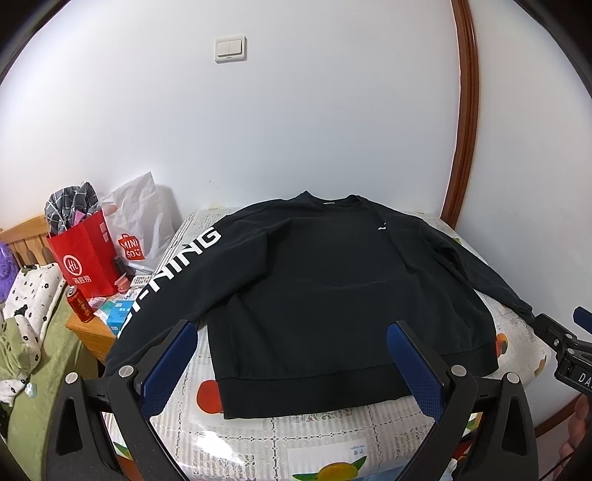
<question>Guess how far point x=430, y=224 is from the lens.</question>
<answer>68.9 centimeters</answer>
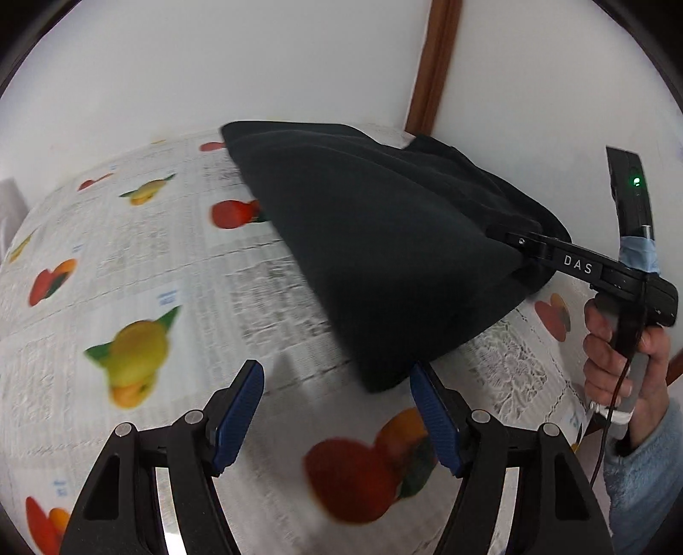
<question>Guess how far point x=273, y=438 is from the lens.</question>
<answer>11.8 centimeters</answer>
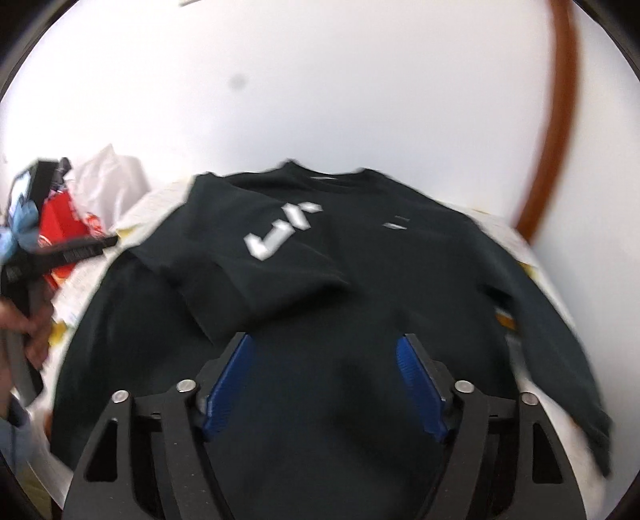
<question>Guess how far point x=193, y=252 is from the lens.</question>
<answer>29.2 centimeters</answer>
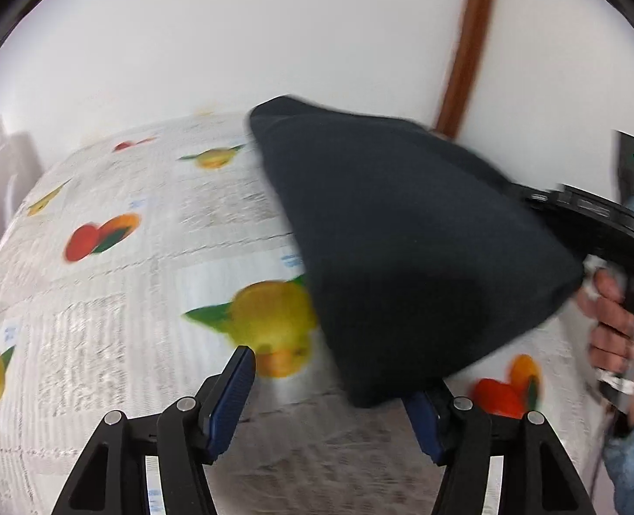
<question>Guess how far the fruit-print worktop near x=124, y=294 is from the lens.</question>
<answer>14.2 centimeters</answer>
